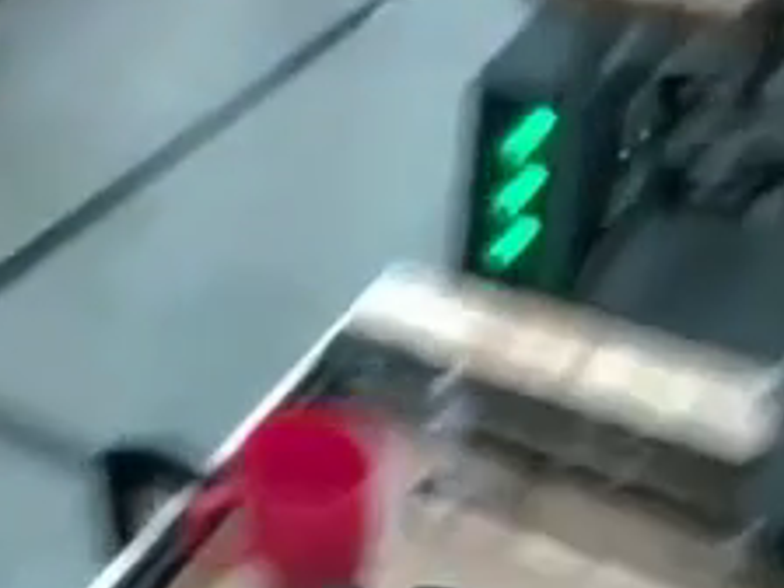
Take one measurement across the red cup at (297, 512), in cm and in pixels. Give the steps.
Physical size ≈ 10.1 cm
Edge pixels: (261, 562), (358, 429)
Size in the image = √((358 - 261)² + (562 - 429)²) = 165 px
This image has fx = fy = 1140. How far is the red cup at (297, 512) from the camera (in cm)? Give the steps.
Distance from the camera = focal length · physical size / size in the image = 1140 · 10.1 / 165 = 69.8 cm
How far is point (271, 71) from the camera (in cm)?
347.8
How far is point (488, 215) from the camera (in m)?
2.46
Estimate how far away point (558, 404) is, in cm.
84.3
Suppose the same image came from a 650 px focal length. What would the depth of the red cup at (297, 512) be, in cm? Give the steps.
Distance from the camera = focal length · physical size / size in the image = 650 · 10.1 / 165 = 39.8 cm
